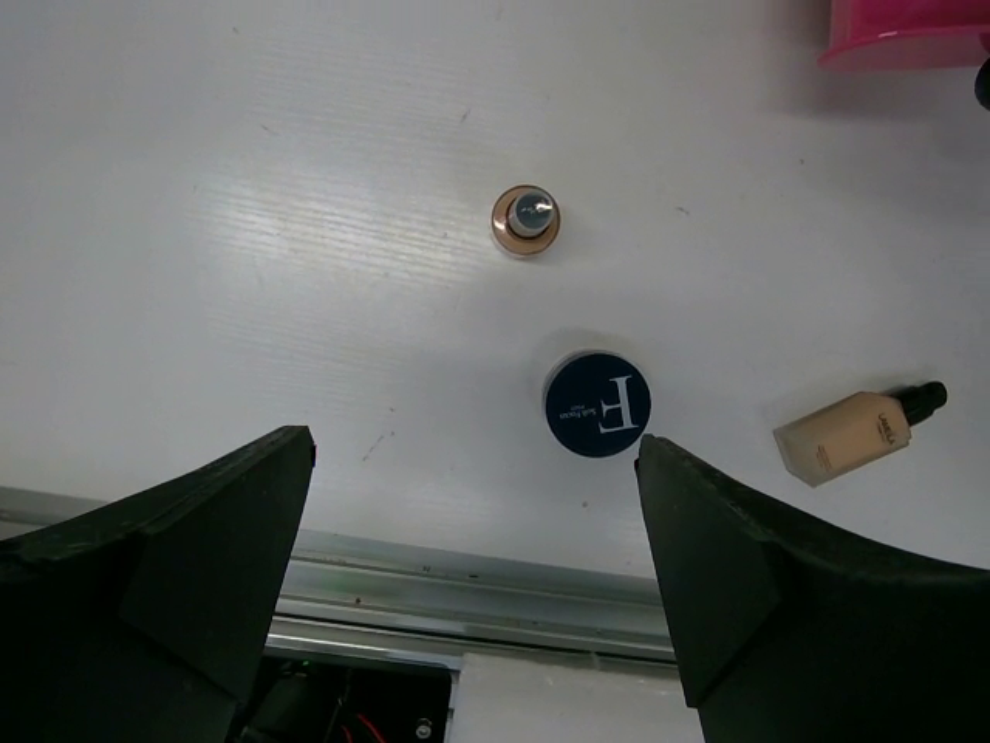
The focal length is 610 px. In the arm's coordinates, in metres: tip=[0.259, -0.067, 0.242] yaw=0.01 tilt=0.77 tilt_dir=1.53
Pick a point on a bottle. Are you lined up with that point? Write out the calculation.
Bottle: pixel (860, 429)
Where the gripper would land if lowered vertically: (469, 361)
Offset right in the image ≈ 0.234 m
Offset up in the image ≈ -0.036 m
Image right, in the arm's axes = (cos(yaw), sin(yaw)) = (cos(0.01), sin(0.01)) = (1.000, 0.010)
Image up, in the arm's axes = (-sin(yaw), cos(yaw)) = (-0.010, 1.000)
Move = offset right * image right + offset up * image up = 0.234 * (1.000, 0.010) + (-0.036) * (-0.010, 1.000) = (0.234, -0.034) m
Target = tip + move = (0.259, -0.067) + (0.234, -0.034) = (0.493, -0.101) m
Distance to move = sqrt(0.234^2 + (-0.034)^2) = 0.236 m
Lined up (within 0.02 m)? 0.236 >= 0.02, so no
